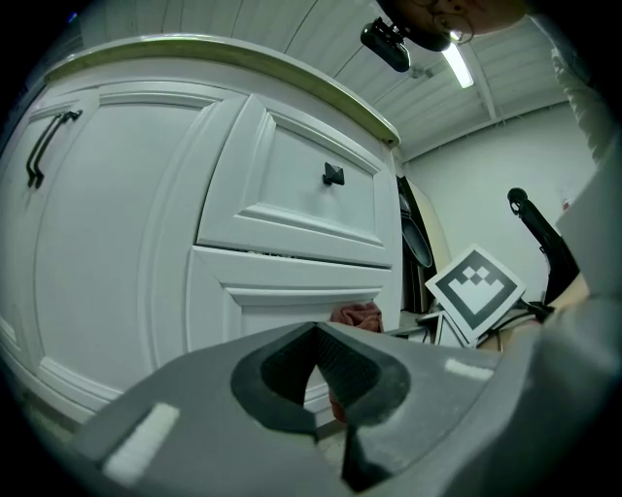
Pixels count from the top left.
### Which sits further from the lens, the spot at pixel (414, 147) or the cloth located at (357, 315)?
The spot at pixel (414, 147)

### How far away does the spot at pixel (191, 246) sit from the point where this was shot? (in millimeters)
109 millimeters

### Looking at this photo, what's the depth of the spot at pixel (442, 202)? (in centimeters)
178.9 centimeters

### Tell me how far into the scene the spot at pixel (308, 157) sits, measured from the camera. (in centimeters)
18.6 centimeters

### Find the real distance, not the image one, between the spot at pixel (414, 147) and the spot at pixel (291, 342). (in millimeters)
3339 millimeters

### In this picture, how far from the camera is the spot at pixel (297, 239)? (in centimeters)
16.1 centimeters

